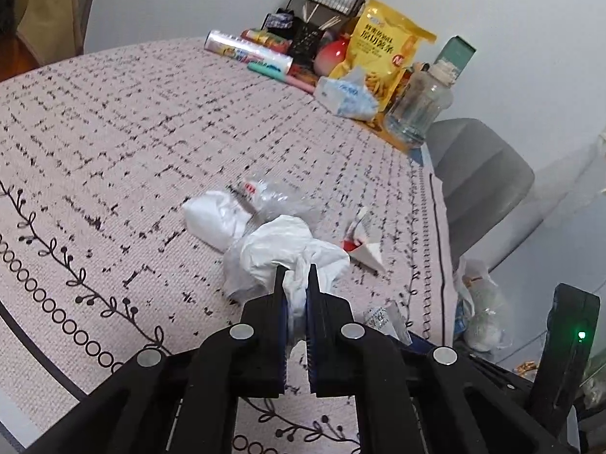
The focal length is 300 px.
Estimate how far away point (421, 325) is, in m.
0.279
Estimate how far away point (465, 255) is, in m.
1.218
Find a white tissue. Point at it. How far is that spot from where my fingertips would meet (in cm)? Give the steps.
Where the fingertips would meet: pixel (292, 276), depth ≈ 13.1 cm
White tissue: pixel (216, 217), depth ≈ 22.7 cm
Ahead = object depth - fingertip depth = 22.7 - 13.1 = 9.6 cm
Right of the fingertips ≈ -5.9 cm
Down from the fingertips ≈ -2.0 cm
Total distance = sqrt(ahead^2 + right^2 + down^2) = sqrt(9.6^2 + (-5.9)^2 + (-2.0)^2) = 11.4 cm
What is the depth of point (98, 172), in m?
0.240
